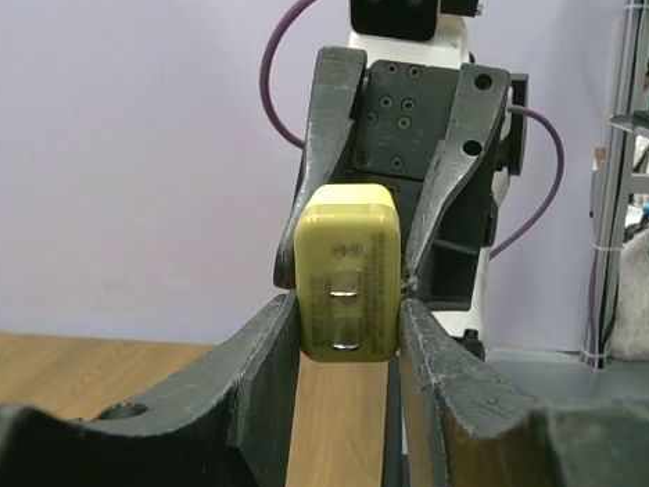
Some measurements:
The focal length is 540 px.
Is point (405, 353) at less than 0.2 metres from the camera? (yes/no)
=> Yes.
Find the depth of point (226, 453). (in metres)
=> It's about 0.073 metres away.
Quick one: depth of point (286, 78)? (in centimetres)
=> 79.5 centimetres.
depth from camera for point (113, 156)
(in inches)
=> The camera is 34.0 inches from point (113, 156).
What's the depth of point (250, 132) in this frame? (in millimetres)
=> Point (250, 132) sits about 826 millimetres away.
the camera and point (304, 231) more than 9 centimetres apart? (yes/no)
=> Yes.
